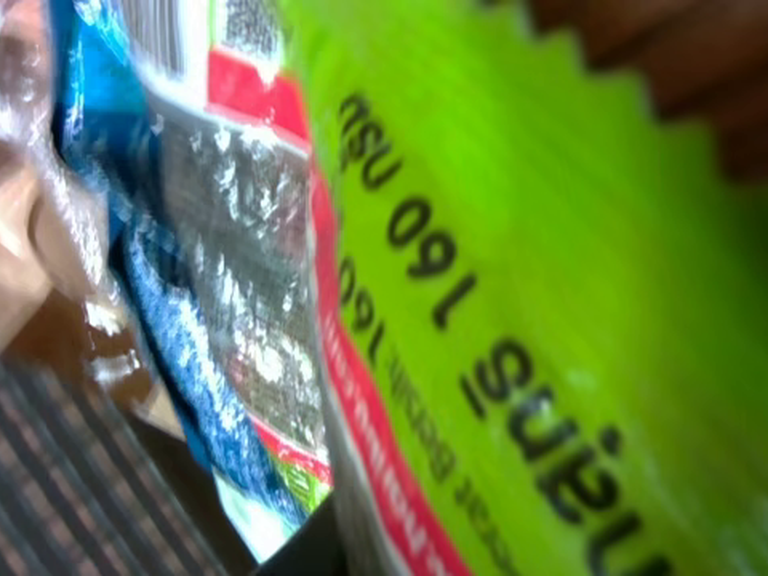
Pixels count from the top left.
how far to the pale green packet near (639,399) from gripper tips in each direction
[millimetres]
Right: 20 mm; up: 38 mm; back: 28 mm.

